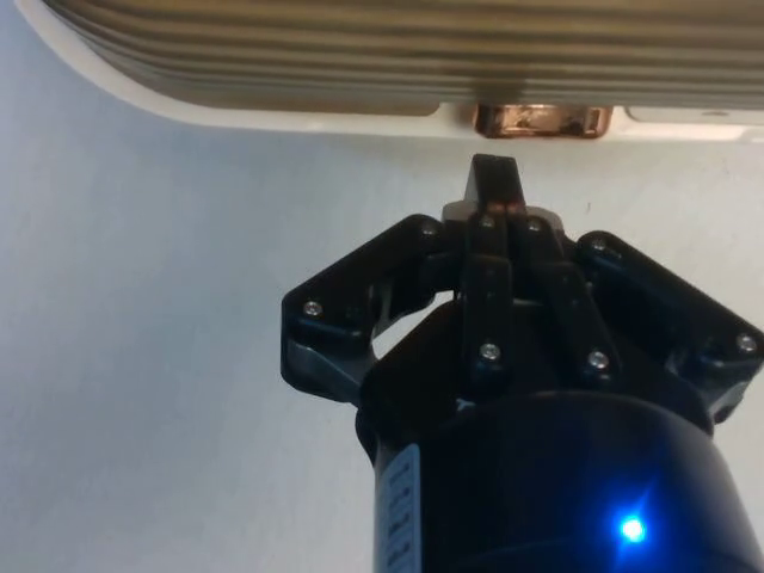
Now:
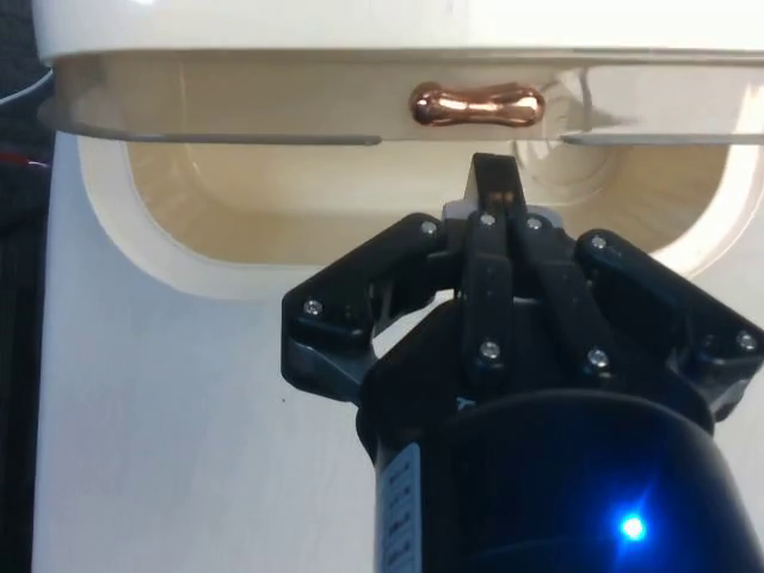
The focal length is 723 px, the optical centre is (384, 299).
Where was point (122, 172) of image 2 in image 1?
out of view
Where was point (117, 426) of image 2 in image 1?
[76, 324]
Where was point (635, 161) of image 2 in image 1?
out of view
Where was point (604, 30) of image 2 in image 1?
out of view
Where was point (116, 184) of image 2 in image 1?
out of view
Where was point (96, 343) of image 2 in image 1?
[42, 212]
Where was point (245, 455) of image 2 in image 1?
[242, 366]
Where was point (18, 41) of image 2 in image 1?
out of view
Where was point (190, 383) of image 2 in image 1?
[170, 271]
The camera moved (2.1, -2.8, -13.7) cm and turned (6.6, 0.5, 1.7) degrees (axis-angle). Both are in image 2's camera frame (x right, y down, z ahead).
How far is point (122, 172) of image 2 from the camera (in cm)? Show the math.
Match in image 1: out of view, so can't triangulate
Depth by eye ≈ 35.8 cm
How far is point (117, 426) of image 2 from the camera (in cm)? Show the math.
Match in image 1: (76, 324)
Lens distortion: small
With the camera's turn undone = (76, 324) rotated by (-6.6, -0.5, -1.7) degrees = (67, 418)
Parallax in x = 67 - 117 = -50 px
Pixels from centre = 67 - 384 = -317 px
Depth = (focal length · move right - pixels from centre · move ahead) / parallax = (723 · 2.1 - (-317) · (-13.7)) / (-50) = (1518.3 - 4342.9) / (-50) = -2824.6 / (-50) = 56.5 cm
